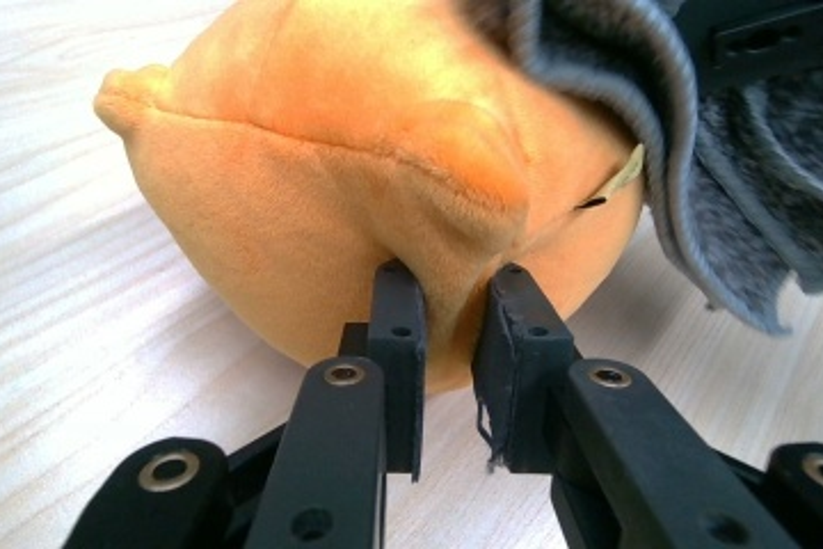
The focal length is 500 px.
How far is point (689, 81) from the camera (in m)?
0.118
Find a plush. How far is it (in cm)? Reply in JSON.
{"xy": [346, 140], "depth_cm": 10.3}
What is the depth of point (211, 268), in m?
0.127
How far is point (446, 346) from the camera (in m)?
0.100
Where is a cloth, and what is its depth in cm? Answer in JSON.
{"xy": [769, 152], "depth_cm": 12.4}
